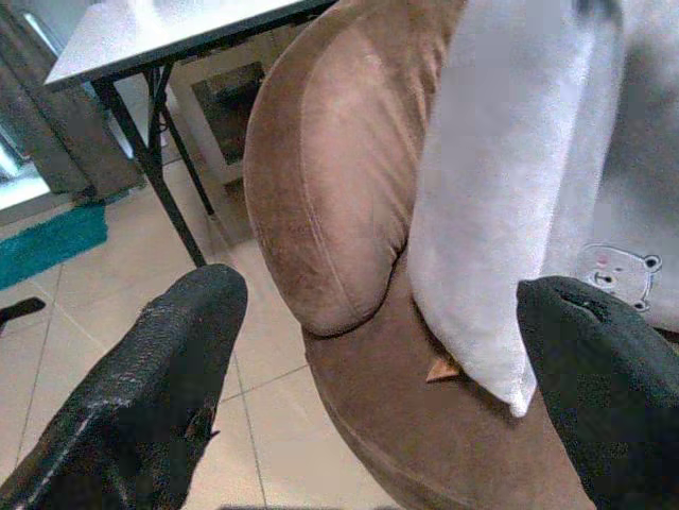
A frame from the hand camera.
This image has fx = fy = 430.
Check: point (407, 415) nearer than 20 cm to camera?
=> no
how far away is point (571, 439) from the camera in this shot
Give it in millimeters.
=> 81 mm
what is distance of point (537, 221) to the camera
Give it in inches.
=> 14.6 in
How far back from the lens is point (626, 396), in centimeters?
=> 6.6 cm
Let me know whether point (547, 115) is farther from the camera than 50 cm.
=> no
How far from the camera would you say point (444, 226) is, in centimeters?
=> 43.6 cm
